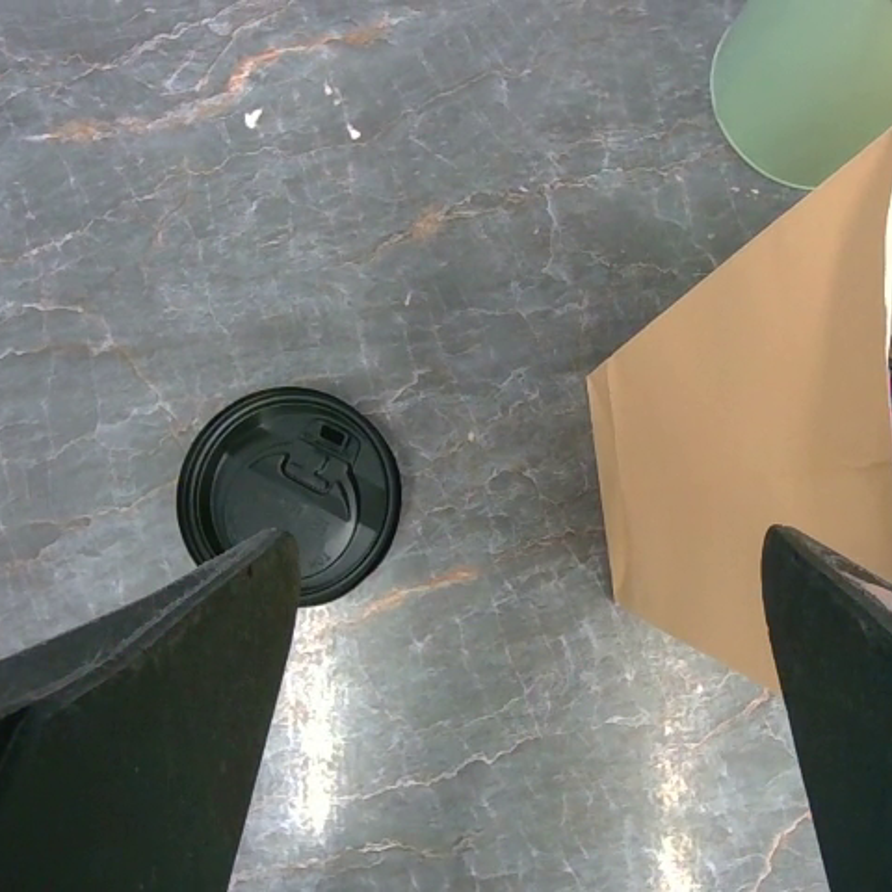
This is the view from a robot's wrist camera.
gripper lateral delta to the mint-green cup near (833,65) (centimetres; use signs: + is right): 12.5
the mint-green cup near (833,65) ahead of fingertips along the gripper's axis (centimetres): 24.6
